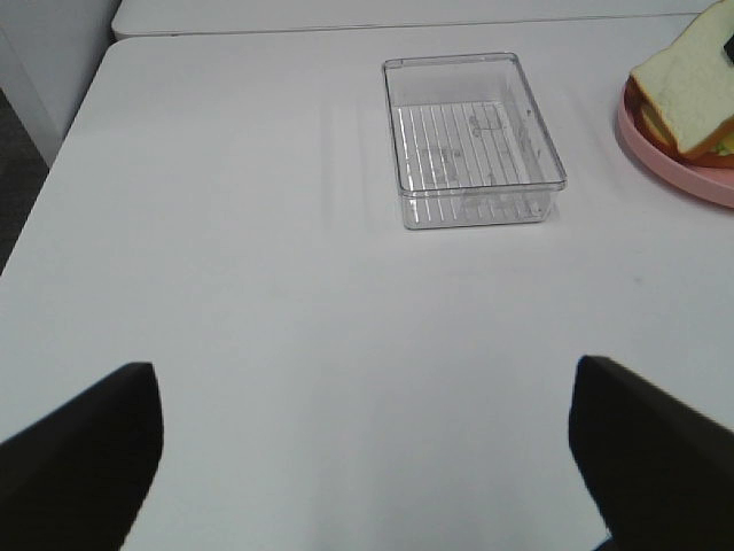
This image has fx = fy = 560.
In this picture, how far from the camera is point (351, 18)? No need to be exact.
0.71 m
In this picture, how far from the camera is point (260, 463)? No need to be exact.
0.35 m
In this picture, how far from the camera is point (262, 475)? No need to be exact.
0.35 m
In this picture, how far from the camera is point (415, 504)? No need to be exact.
0.34 m
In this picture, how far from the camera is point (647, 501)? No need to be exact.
0.09 m
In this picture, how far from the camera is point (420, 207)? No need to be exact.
0.47 m
